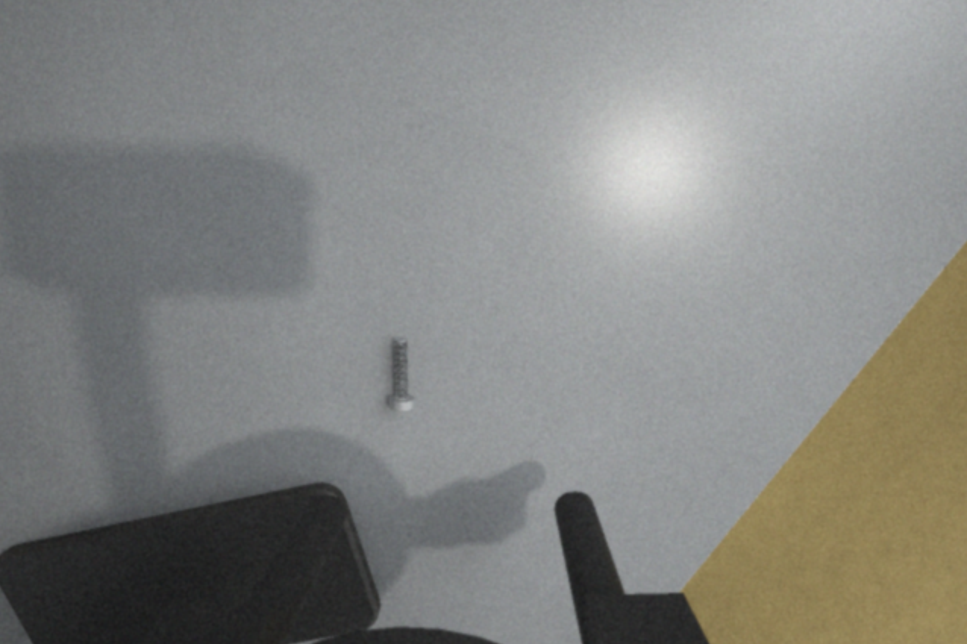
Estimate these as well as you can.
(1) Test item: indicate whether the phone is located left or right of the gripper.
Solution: left
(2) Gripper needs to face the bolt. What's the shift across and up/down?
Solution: 0.8 inches left, 1.7 inches up
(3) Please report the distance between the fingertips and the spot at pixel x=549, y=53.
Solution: 6.2 inches
